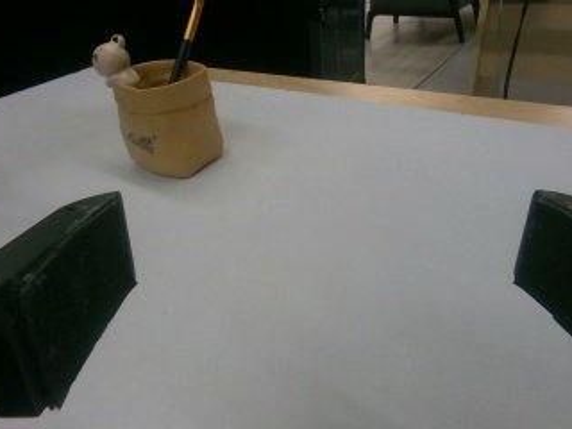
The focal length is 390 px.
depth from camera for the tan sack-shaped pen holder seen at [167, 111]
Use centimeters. Estimated at 28.8 cm.
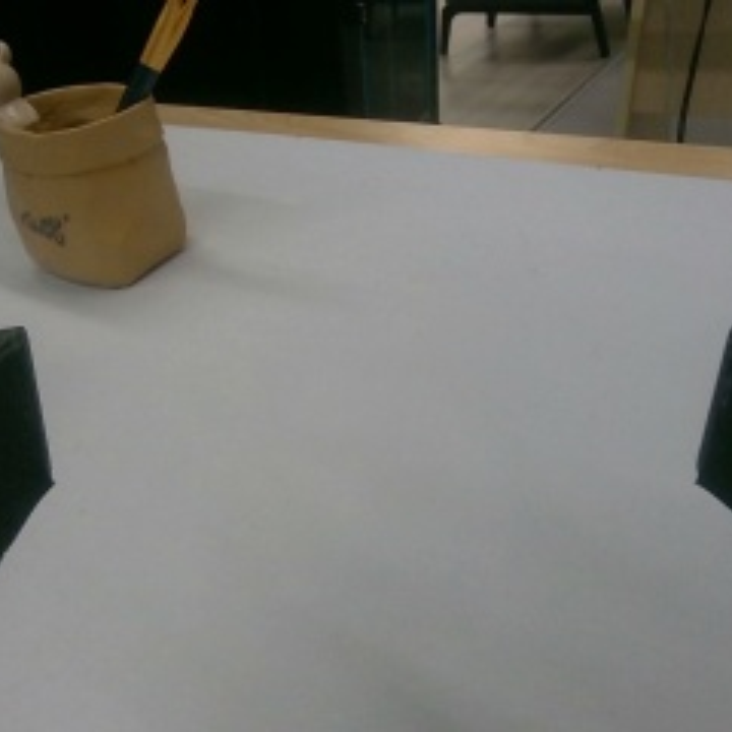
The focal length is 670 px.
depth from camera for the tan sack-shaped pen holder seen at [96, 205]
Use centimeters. Estimated at 29.4 cm.
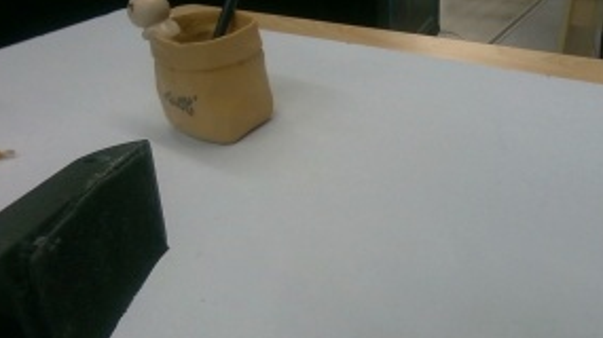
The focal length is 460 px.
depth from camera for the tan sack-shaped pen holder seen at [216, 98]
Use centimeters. Estimated at 31.1 cm.
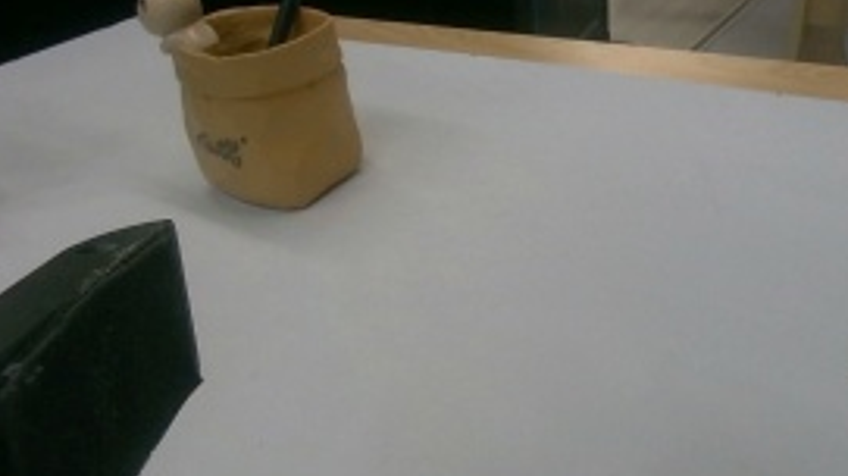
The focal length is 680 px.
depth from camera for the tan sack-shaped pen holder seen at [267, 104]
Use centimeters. Estimated at 29.5 cm.
